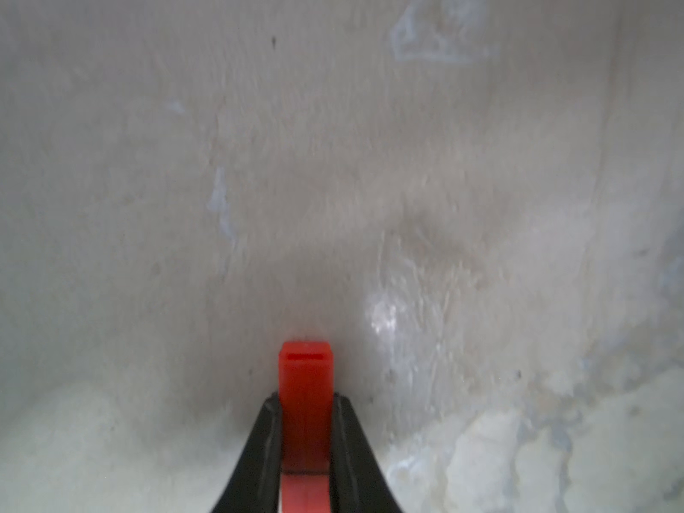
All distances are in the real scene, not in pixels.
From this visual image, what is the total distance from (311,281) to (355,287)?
0.013 m

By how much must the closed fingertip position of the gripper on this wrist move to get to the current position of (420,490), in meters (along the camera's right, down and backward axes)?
(0.038, 0.029, -0.010)

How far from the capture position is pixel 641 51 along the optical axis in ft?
0.292

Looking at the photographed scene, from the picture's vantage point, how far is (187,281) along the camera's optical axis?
0.081 meters

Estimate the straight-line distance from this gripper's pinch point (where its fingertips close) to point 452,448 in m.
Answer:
0.051

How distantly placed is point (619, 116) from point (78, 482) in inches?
7.82

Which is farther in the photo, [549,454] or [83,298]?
[549,454]

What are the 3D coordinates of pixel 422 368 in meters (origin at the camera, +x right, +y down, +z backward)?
(0.025, 0.034, -0.097)

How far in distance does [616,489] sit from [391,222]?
0.125 metres

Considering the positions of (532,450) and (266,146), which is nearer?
(266,146)

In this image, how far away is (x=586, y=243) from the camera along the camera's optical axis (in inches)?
3.84

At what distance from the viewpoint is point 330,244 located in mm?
86

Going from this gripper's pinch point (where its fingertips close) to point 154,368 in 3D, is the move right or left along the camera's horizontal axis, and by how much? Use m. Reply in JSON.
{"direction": "left", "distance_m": 0.048}

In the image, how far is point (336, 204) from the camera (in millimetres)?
84

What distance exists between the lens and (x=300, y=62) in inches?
2.98

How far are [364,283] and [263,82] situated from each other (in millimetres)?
61

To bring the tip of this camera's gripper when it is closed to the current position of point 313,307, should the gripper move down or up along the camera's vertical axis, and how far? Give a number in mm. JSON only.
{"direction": "up", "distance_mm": 34}

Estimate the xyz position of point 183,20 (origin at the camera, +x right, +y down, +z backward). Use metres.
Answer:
(-0.042, -0.058, -0.069)

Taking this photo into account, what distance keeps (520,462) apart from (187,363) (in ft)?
0.388

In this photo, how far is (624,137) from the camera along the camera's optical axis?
93 millimetres

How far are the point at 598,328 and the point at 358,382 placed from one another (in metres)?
0.080

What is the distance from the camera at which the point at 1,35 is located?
63 mm

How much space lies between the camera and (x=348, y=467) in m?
0.070

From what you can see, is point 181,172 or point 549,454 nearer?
point 181,172

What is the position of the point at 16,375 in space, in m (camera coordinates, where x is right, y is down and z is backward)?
(-0.100, 0.034, -0.078)
